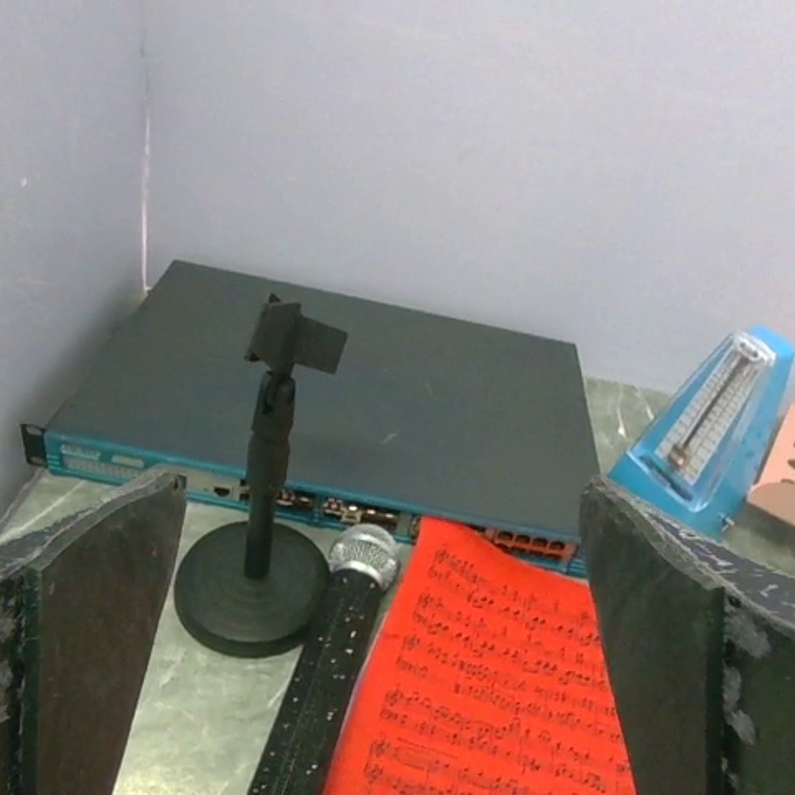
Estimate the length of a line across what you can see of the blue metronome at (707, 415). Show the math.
Real size ~ 9.0 cm
Endpoints: (675, 394), (766, 455)
Size in the image = sqrt((766 - 675)**2 + (455 - 394)**2) = 110 px
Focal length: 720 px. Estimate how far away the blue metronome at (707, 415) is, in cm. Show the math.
Depth = focal length * real size / size in the image = 720 * 9.0 / 110 = 58.9 cm
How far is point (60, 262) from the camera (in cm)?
57.7
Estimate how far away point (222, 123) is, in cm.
69.9
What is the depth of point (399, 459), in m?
0.584
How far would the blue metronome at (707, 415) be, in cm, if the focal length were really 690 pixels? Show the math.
Depth = focal length * real size / size in the image = 690 * 9.0 / 110 = 56.5 cm
